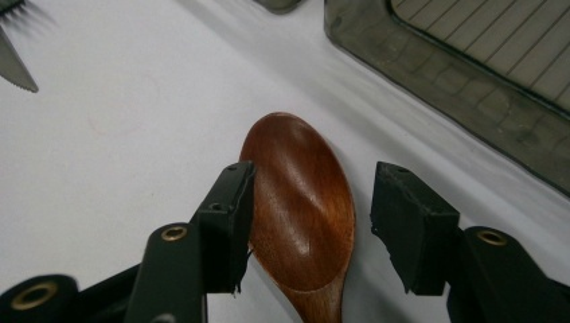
distance from camera to the wooden spoon at pixel (303, 202)?

3.5 in

Find the depth of the spot at pixel (389, 284).

4.0 in

Need the farther of the spot at pixel (488, 140) and the spot at pixel (440, 211) from the camera.

the spot at pixel (488, 140)

